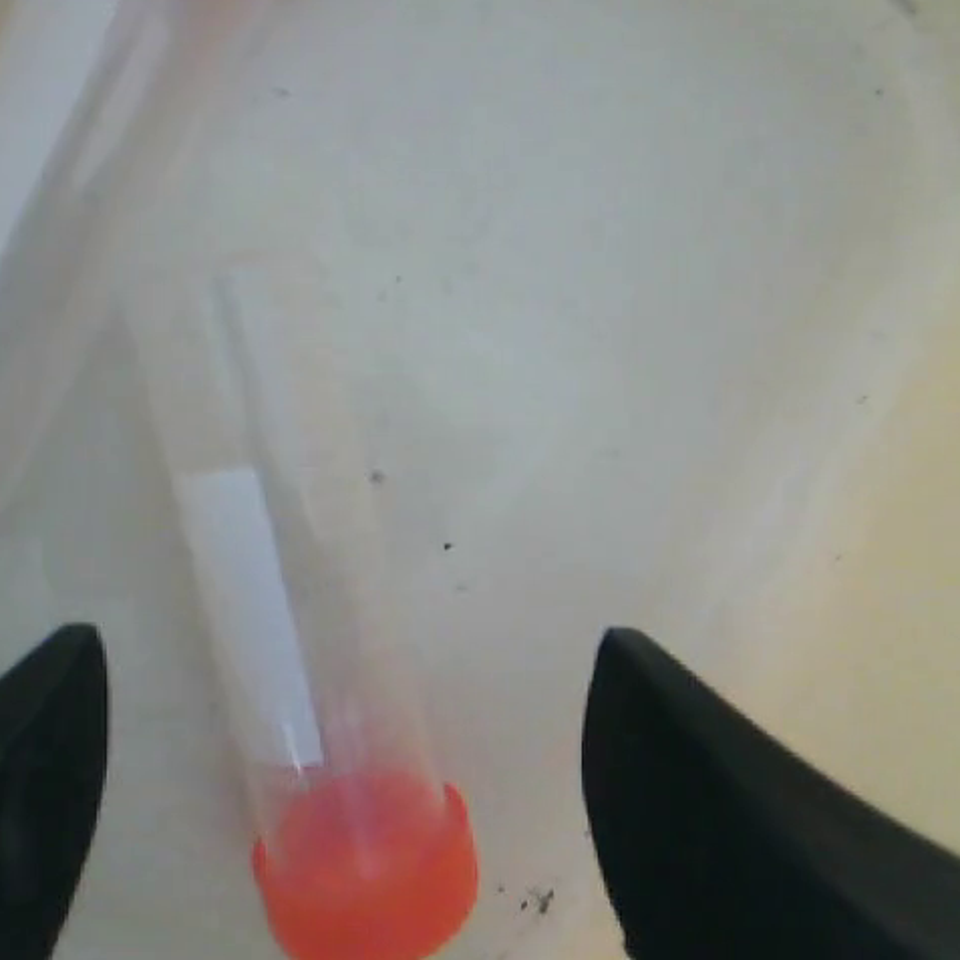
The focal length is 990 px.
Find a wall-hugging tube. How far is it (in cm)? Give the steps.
Pixel: (375, 800)
Opposite edges: (212, 639), (389, 599)
Apparent span = sqrt((389 - 212)^2 + (639 - 599)^2) = 181 px
Physical span: about 2.8 cm
Depth = focal length * physical span / apparent span = 990 * 2.8 / 181 = 15.3 cm
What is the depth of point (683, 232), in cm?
15.4
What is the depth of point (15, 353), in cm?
14.1
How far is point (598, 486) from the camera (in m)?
0.16
